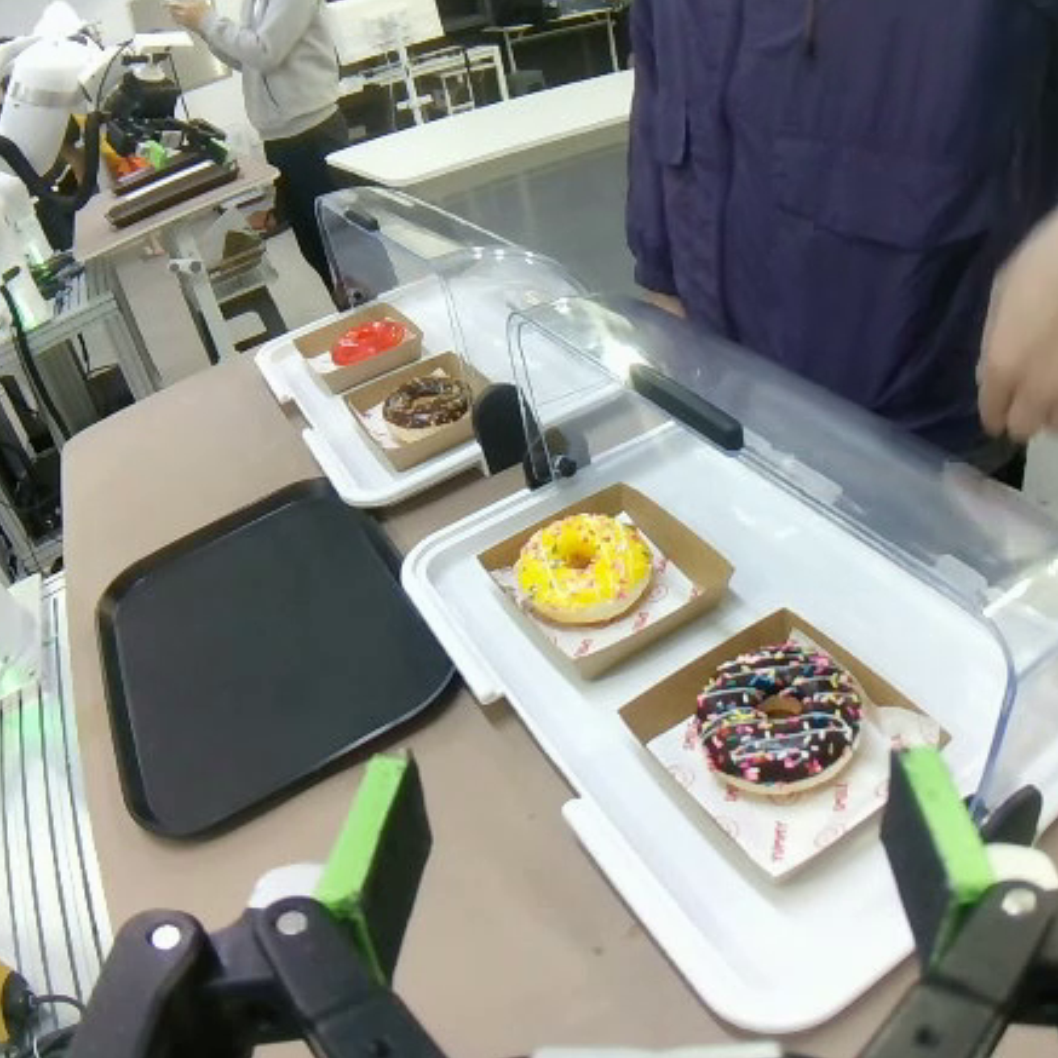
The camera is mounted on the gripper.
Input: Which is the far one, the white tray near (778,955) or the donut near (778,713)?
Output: donut
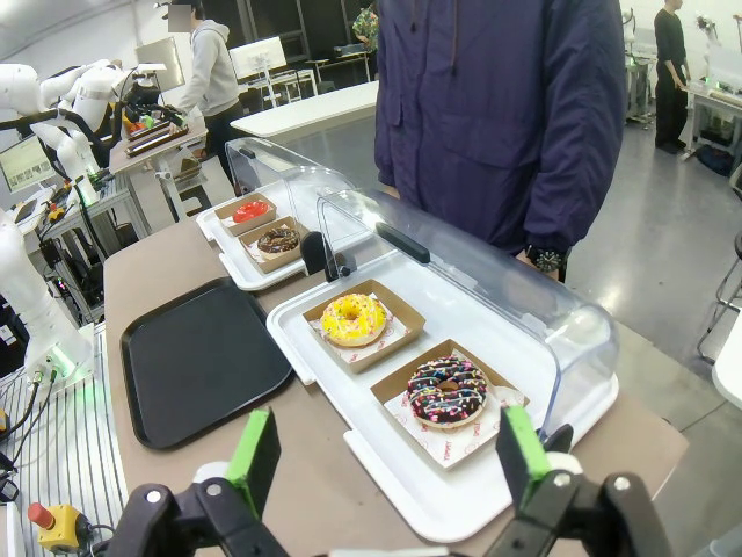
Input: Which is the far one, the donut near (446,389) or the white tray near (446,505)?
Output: donut
